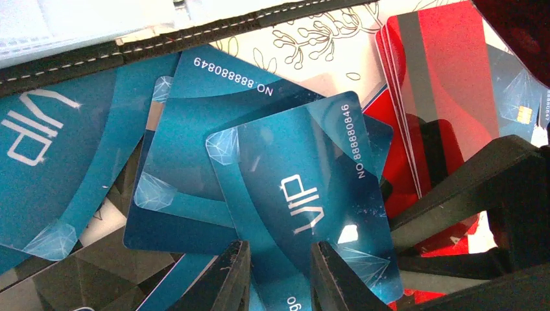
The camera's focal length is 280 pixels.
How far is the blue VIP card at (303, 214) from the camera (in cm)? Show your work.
Actual size ≈ 5.3 cm
Endpoints: (237, 233), (380, 193)
Size in pixels = √((380 − 237)² + (233 − 193)²) = 148 px
Distance from the camera = focal length × actual size ÷ size in pixels = 280 × 5.3 ÷ 148 = 10.0 cm
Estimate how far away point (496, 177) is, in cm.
9.4
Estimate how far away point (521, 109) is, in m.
0.148
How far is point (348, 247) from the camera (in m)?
0.103
